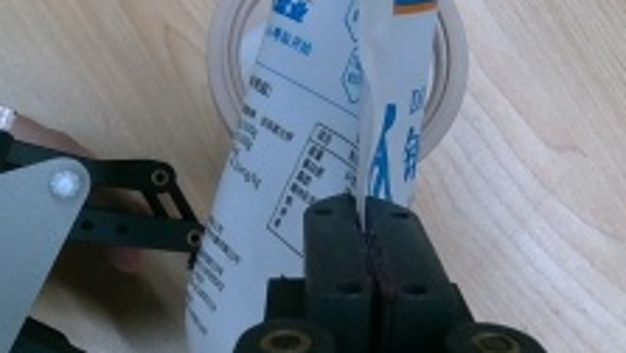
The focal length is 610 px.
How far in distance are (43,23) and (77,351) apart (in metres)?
0.156

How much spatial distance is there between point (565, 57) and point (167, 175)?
201 mm

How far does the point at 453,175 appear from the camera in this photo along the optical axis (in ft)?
0.924

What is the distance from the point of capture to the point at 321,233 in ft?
0.324

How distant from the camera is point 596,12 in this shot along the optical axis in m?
0.297

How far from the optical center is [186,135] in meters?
0.272

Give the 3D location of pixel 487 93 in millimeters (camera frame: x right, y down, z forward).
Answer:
(80, -38, 287)

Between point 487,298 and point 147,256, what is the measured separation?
0.154m

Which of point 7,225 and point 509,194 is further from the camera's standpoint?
point 509,194

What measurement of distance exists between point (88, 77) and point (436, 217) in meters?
0.167

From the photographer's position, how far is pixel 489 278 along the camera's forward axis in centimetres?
27.8

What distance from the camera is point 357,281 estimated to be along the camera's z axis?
0.083m

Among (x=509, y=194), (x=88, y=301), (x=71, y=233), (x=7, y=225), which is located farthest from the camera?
(x=509, y=194)

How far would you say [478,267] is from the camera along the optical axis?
27.8 cm

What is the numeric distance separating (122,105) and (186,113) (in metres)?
0.028

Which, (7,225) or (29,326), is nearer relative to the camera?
(7,225)

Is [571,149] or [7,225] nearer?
[7,225]

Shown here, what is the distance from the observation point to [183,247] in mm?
191

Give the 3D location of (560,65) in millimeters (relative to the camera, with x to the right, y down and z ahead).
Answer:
(116, -52, 292)

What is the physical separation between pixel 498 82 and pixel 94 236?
0.645 ft

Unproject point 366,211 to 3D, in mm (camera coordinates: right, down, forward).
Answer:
(10, 7, 118)

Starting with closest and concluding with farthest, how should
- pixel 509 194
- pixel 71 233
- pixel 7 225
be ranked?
pixel 7 225 < pixel 71 233 < pixel 509 194

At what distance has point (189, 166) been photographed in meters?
0.271
